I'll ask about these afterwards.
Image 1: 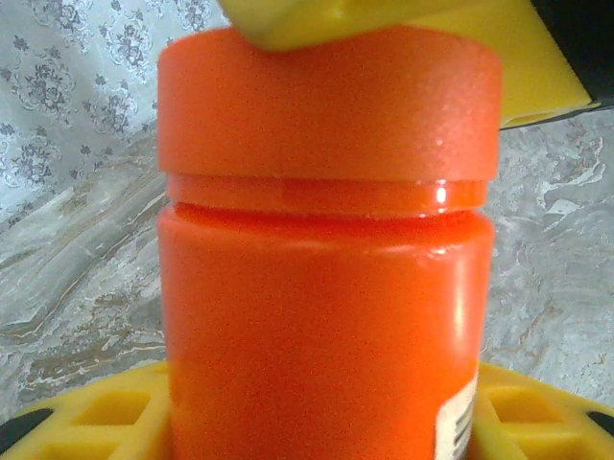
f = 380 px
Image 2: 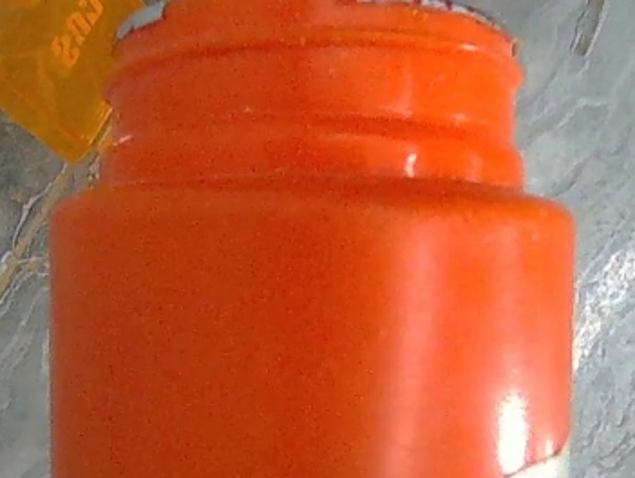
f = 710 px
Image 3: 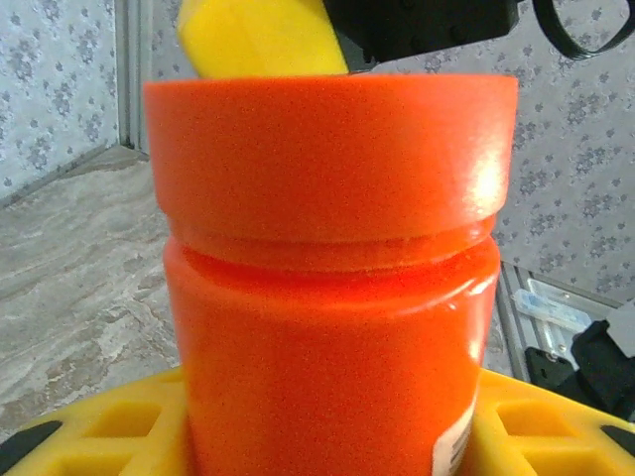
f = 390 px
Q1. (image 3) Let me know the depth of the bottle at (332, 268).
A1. approx. 1.7 inches

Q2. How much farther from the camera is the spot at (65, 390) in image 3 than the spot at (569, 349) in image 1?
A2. 2.1 inches

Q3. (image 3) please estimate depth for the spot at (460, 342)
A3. approx. 2.0 inches

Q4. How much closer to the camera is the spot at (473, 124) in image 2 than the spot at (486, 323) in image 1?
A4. 9.9 inches

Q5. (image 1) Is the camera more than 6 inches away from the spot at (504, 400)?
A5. no

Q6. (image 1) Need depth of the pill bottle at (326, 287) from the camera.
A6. approx. 1.8 inches

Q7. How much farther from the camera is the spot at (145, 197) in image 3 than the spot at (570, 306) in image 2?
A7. 21.0 inches

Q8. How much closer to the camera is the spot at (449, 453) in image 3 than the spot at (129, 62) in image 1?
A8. 16.4 inches

